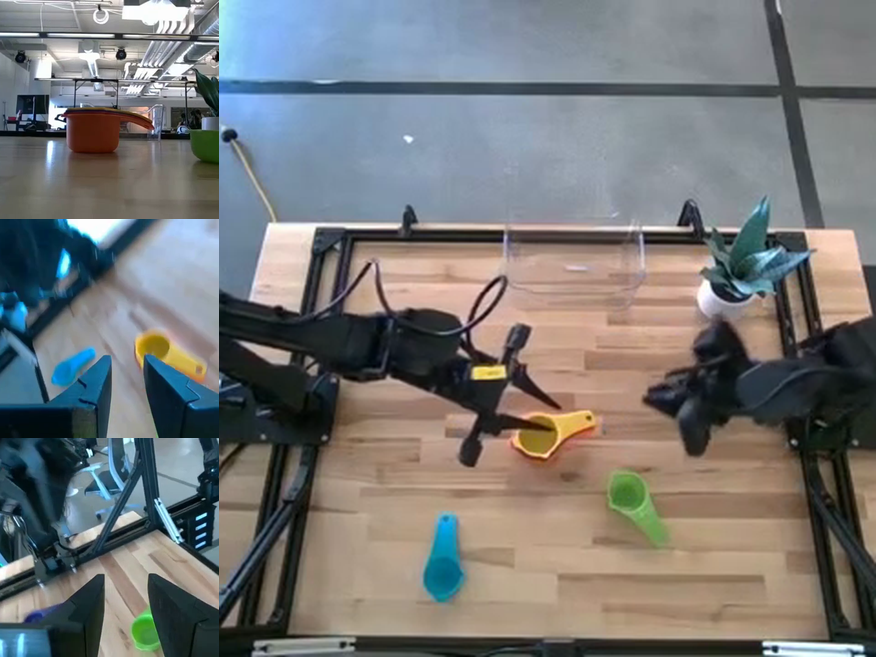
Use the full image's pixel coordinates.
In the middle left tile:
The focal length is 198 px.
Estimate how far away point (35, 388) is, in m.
0.601
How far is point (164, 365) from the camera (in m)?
0.090
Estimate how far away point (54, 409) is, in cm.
3.4
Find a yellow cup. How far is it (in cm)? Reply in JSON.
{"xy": [168, 355], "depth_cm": 36.1}
